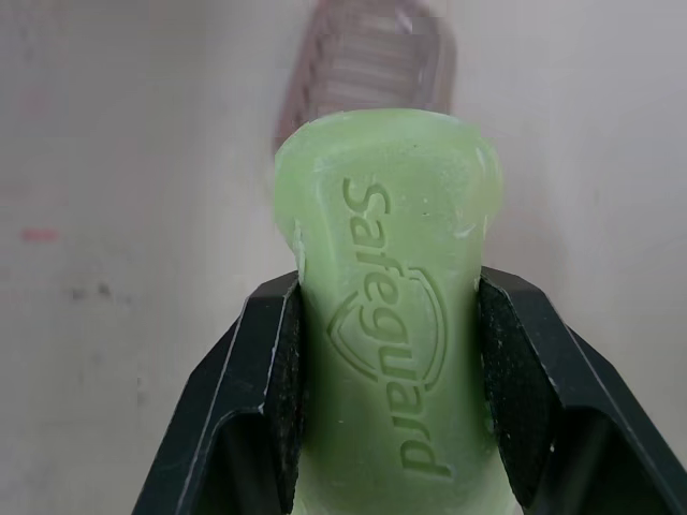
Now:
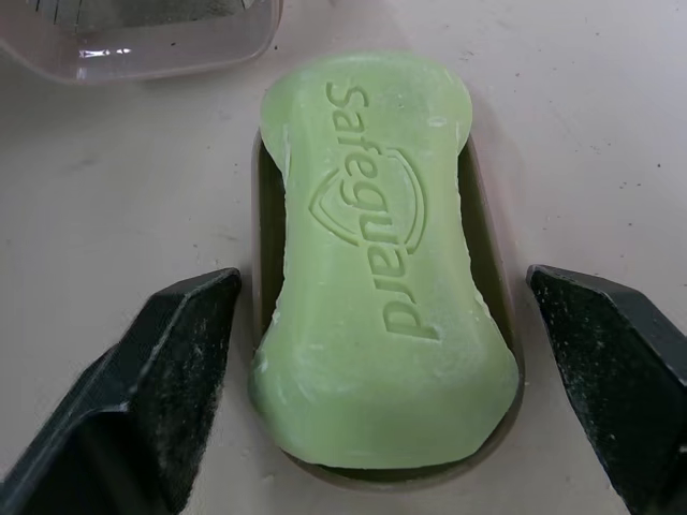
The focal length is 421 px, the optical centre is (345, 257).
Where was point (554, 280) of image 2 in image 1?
on the gripper
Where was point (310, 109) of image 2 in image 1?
moved
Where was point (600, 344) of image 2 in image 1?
on the gripper
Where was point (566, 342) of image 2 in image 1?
on the gripper
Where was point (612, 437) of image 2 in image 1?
on the gripper
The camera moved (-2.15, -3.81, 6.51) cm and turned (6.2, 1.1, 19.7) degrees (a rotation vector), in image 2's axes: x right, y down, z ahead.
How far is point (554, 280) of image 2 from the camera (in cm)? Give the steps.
Same point in image 1: it moves with the camera, so can't triangulate
Depth by eye ≈ 8.7 cm
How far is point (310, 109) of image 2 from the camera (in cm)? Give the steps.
Same point in image 1: it moved, so can't triangulate
Depth by eye ≈ 9.0 cm
